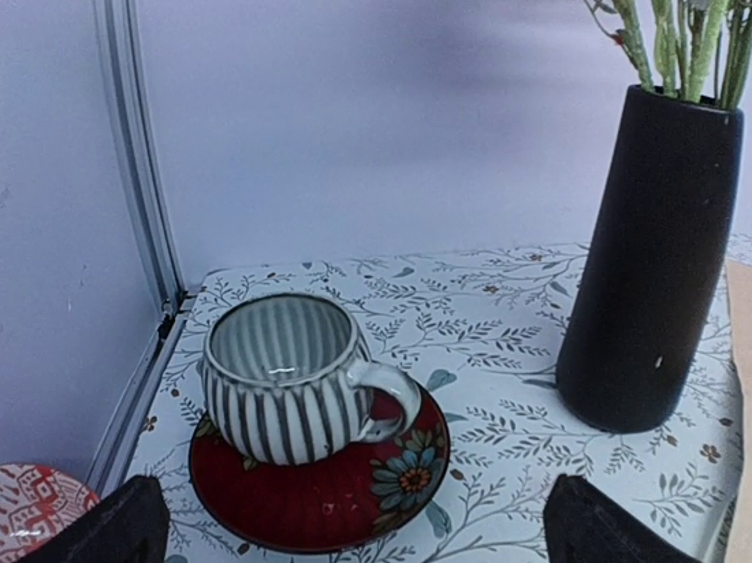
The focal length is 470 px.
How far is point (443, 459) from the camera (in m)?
0.25
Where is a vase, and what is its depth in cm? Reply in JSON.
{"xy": [656, 250], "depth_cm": 21.0}
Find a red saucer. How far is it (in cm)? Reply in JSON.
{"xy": [335, 503], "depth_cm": 23.7}
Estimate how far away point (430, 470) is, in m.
0.25
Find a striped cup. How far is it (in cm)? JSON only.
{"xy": [296, 392], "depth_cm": 22.1}
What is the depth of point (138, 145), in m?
0.42
